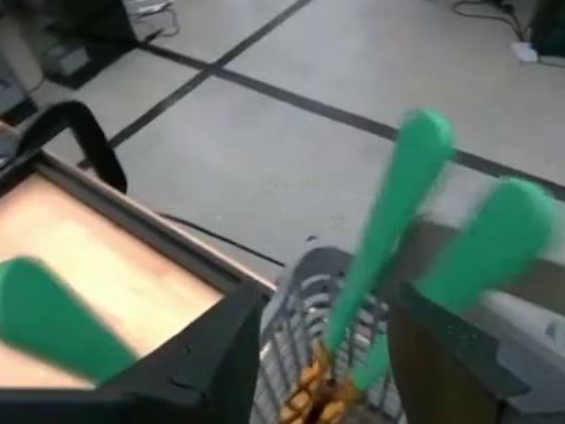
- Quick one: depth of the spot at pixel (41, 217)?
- 1.4 ft.
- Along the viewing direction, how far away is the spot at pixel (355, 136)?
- 5.5 ft.
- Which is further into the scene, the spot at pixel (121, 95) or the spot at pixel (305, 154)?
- The spot at pixel (121, 95).
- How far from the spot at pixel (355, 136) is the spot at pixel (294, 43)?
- 2.5 ft.
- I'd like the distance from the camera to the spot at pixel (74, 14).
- 6.7 ft.
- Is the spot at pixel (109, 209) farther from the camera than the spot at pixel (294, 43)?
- No.
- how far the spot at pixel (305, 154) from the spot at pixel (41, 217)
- 4.2 ft.
